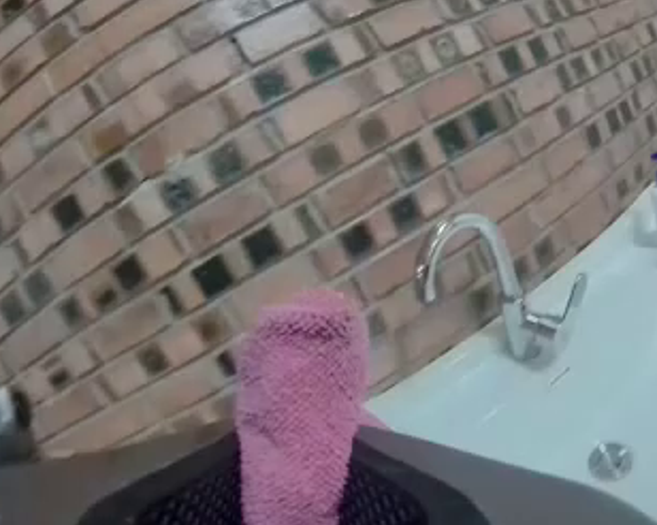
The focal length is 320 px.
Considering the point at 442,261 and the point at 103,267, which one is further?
the point at 442,261

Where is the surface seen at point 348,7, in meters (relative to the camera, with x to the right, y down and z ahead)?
(0.035, -0.350, 0.380)

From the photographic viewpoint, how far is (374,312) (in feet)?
1.506

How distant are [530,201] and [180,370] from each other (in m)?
0.597

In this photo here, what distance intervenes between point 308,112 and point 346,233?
168mm

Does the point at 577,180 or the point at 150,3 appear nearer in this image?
the point at 150,3

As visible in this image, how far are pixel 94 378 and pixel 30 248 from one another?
0.713 ft

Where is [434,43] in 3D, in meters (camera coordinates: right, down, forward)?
(0.157, -0.313, 0.409)

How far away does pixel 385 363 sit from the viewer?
1.563 feet

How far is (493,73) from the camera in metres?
0.432

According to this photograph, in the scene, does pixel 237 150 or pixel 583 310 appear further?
pixel 583 310

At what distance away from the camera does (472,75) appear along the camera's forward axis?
42.6 centimetres

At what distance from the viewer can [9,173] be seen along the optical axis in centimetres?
32.5

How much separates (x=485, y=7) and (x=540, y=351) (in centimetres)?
52.9

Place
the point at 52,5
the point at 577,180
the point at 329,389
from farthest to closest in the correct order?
1. the point at 577,180
2. the point at 52,5
3. the point at 329,389

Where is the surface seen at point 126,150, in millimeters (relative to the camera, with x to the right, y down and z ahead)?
(-259, -148, 359)

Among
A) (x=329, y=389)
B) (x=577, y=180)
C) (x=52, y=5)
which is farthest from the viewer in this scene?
(x=577, y=180)

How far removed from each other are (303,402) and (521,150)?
53.7 centimetres

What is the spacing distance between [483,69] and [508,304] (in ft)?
1.135

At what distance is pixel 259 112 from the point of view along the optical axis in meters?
0.386

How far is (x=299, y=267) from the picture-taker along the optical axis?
0.429m

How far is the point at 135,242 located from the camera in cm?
38.1

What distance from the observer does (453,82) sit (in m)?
0.423
